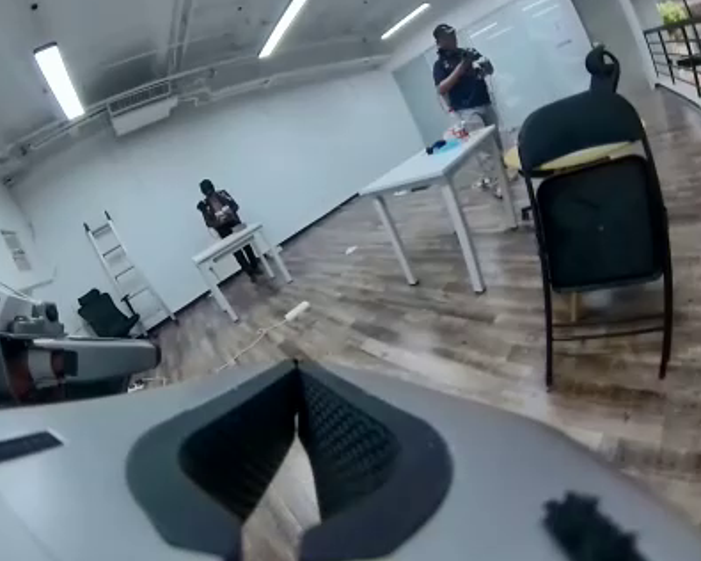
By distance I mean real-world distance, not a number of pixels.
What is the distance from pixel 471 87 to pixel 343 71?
165.78 inches

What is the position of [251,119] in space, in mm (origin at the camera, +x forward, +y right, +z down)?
(3901, -1703, -2809)

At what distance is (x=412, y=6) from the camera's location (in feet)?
12.792

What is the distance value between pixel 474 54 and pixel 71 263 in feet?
18.675

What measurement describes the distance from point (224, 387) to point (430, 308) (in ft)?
5.377

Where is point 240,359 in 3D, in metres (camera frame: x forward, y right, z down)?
(1.993, -0.846, 0.649)

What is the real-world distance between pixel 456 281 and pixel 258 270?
111.95 inches

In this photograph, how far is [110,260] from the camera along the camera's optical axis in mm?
2950

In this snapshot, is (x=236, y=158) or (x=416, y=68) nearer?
(x=236, y=158)

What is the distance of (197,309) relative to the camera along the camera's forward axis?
11.425 feet

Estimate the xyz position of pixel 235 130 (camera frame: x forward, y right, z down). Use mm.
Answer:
(3774, -1931, -2535)

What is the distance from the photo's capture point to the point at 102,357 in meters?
0.153

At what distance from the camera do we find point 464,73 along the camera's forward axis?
1.939 m

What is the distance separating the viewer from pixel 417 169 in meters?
1.417

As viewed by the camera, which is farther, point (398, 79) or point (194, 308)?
point (398, 79)

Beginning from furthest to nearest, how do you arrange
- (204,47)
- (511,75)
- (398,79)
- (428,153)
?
(398,79) > (511,75) > (204,47) > (428,153)

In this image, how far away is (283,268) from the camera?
296.9cm

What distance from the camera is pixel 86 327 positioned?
2828 millimetres

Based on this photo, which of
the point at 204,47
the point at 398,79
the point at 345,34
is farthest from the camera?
the point at 398,79

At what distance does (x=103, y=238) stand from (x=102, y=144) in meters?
1.503

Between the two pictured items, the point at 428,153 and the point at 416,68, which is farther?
the point at 416,68

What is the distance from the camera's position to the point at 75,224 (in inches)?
102.21

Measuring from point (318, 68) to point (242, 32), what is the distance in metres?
1.624
